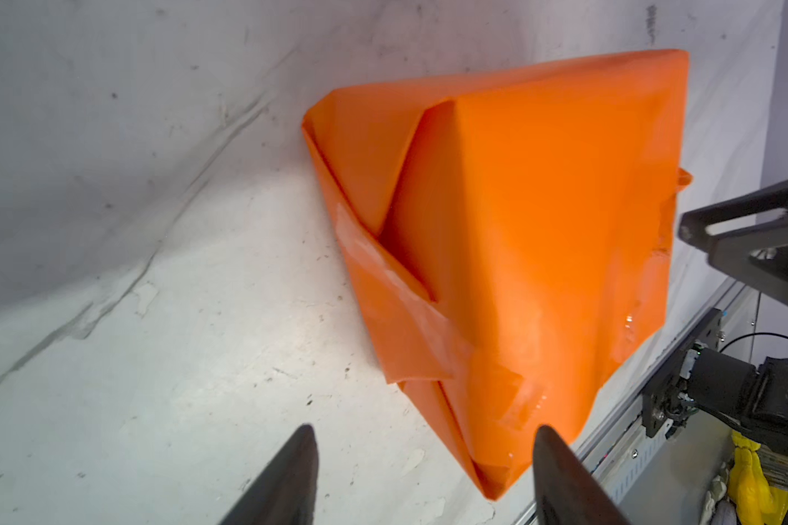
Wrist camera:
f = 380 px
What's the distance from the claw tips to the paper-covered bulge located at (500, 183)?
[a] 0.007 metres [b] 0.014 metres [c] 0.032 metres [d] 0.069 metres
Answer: d
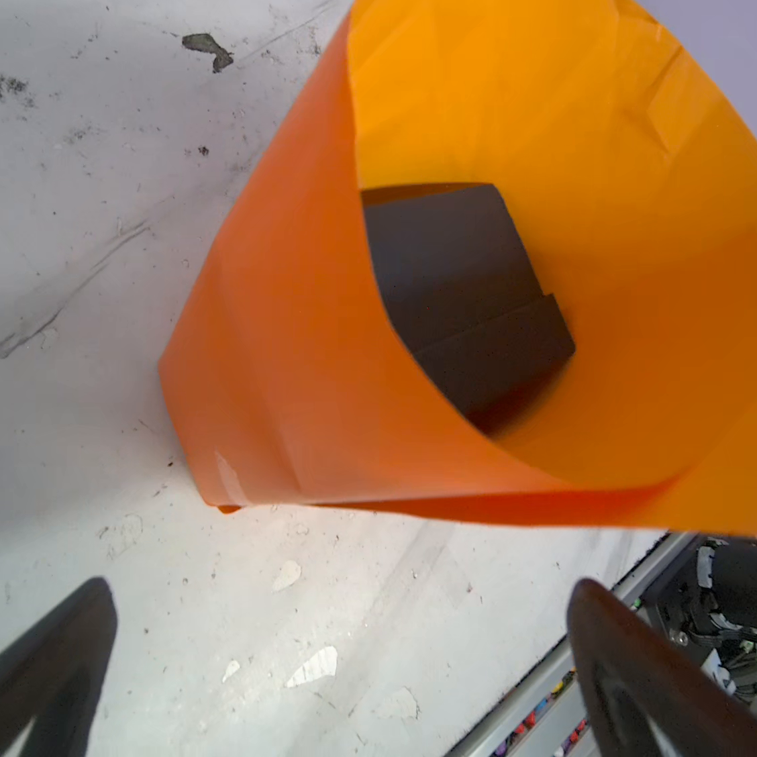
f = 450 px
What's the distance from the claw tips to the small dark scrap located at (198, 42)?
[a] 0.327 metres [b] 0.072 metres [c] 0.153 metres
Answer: a
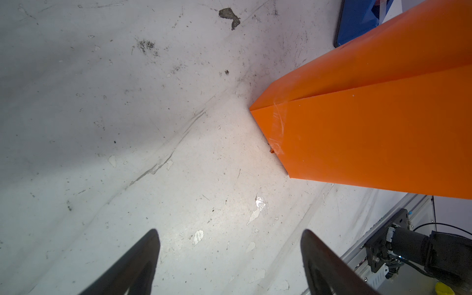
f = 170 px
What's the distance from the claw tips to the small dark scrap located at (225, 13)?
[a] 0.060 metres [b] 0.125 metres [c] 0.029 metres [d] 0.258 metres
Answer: d
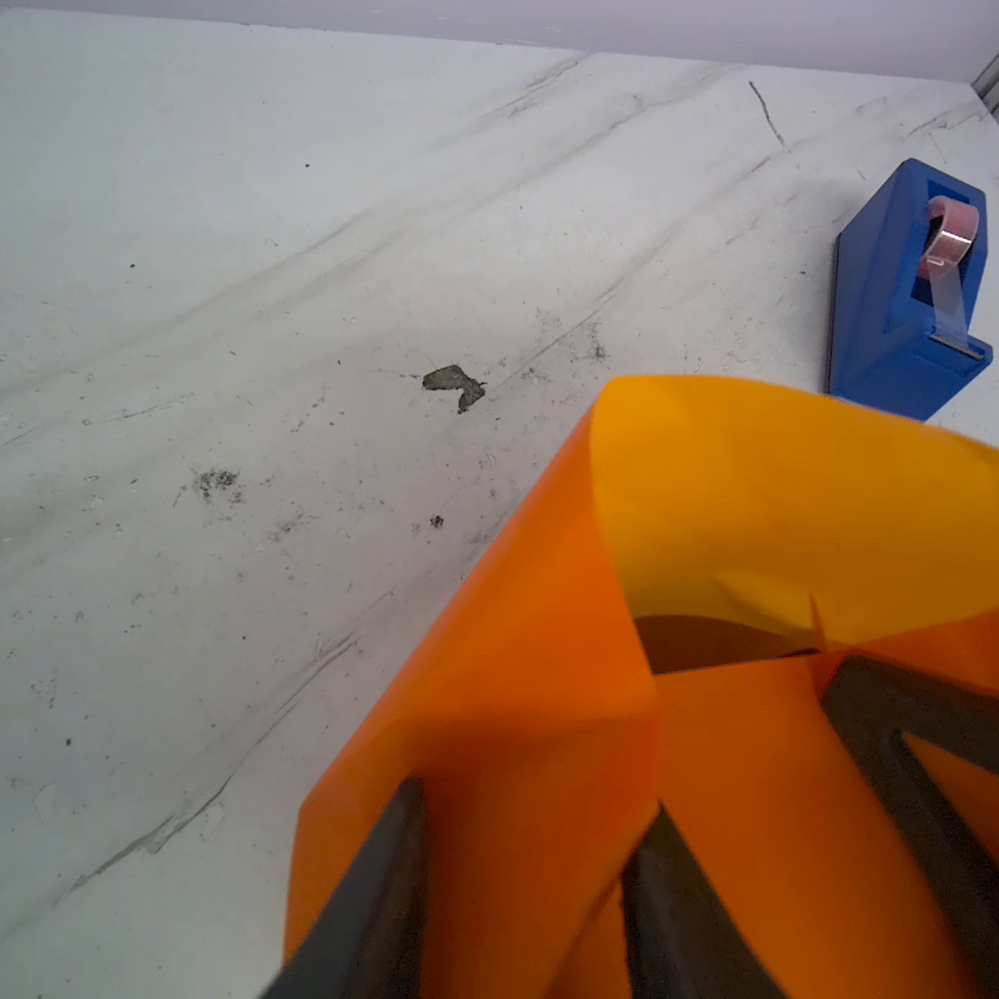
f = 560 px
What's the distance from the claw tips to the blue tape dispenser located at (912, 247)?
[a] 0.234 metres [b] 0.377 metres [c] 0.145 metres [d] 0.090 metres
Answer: b
